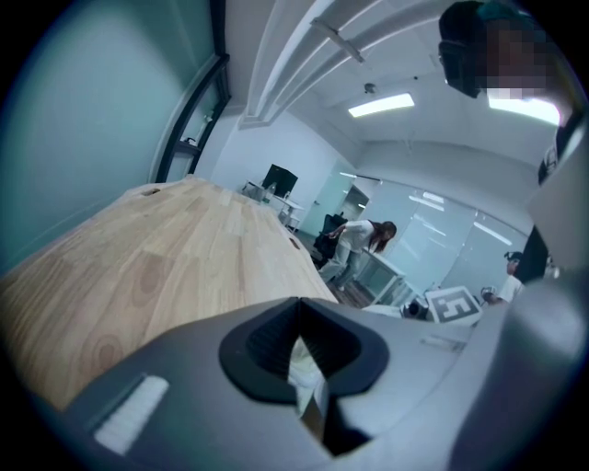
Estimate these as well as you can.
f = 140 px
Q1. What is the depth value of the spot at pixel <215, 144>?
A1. 65.5 in.

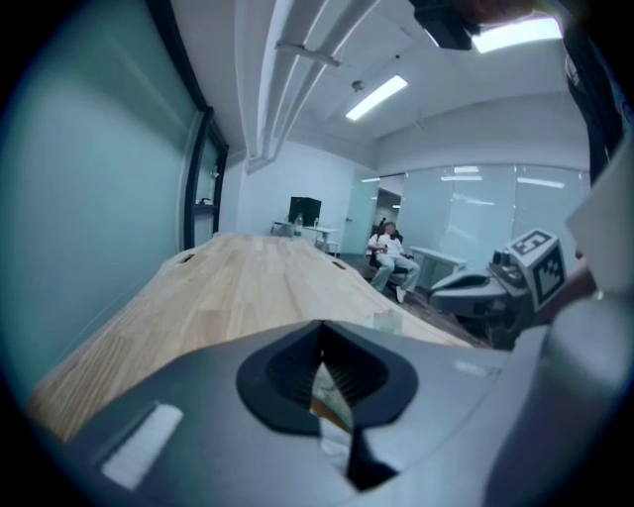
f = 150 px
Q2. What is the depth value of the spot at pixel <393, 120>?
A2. 105.6 in.

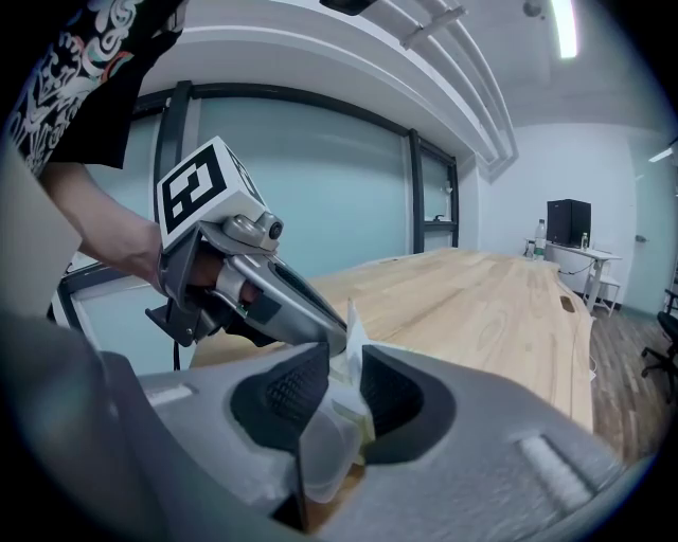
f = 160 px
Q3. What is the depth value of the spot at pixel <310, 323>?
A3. 4.0 in.

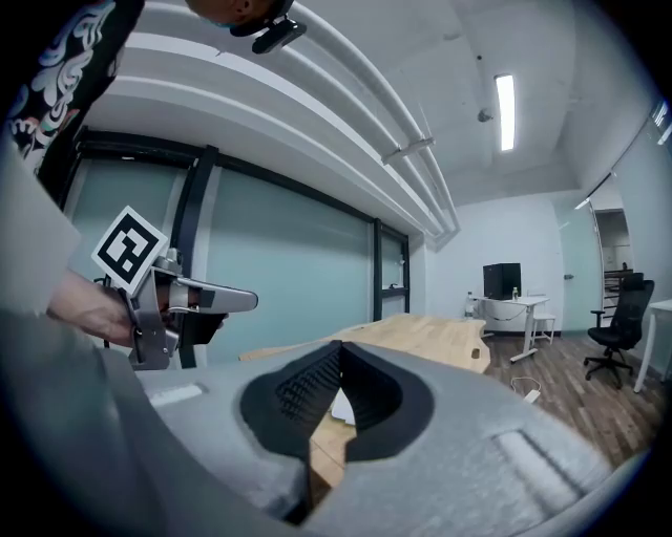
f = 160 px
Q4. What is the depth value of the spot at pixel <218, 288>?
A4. 6.1 in.

